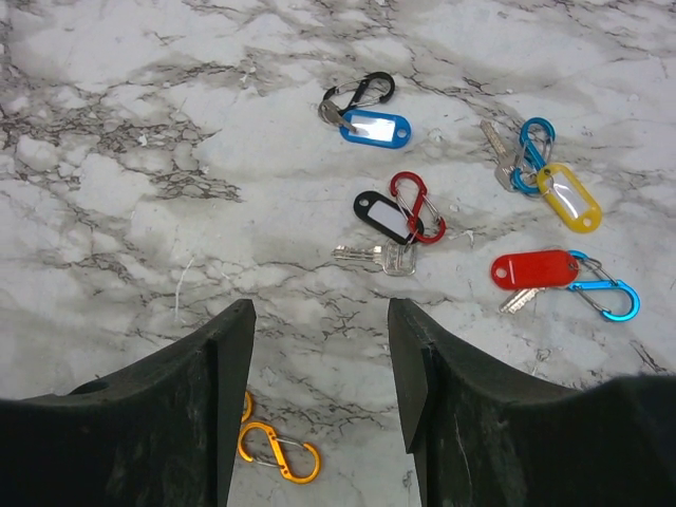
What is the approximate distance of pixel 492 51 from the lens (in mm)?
290

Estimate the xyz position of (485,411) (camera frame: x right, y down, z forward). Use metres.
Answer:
(0.020, 0.021, 0.057)

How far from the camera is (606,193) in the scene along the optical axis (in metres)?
0.26

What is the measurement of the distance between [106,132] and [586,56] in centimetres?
34.7

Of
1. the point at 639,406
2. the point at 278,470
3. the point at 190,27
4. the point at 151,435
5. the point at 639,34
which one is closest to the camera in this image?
the point at 639,406

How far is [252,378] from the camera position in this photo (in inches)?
9.97

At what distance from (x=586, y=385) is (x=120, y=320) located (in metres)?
0.29

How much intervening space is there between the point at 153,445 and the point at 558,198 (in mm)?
260

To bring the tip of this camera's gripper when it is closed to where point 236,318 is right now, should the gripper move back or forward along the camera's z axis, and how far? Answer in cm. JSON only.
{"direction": "back", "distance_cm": 3.0}

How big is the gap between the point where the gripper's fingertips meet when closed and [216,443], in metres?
0.06

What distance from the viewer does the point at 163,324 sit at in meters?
0.27

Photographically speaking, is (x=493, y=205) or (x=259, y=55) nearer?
(x=493, y=205)

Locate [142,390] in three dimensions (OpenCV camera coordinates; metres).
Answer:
(-0.034, 0.023, 0.070)

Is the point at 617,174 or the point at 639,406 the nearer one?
the point at 639,406

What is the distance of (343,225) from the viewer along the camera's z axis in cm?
27.1

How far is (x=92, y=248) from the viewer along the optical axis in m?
0.28

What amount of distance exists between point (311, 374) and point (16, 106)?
0.31 m

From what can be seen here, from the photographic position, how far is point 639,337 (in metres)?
0.24

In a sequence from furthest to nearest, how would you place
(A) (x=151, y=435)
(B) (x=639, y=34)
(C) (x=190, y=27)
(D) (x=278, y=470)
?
1. (C) (x=190, y=27)
2. (B) (x=639, y=34)
3. (D) (x=278, y=470)
4. (A) (x=151, y=435)

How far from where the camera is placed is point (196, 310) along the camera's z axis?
10.50 inches

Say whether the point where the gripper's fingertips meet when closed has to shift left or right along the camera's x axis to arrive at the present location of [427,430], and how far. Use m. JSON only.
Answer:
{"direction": "right", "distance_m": 0.026}

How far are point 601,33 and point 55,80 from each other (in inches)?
15.99

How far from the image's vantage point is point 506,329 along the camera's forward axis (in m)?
0.25

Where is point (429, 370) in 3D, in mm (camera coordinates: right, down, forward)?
(19, 25, 89)

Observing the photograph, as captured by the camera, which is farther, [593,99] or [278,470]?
[593,99]

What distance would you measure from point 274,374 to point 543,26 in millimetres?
301

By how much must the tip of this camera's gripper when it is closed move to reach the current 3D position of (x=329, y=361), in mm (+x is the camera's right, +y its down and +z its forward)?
(0, 46, 102)
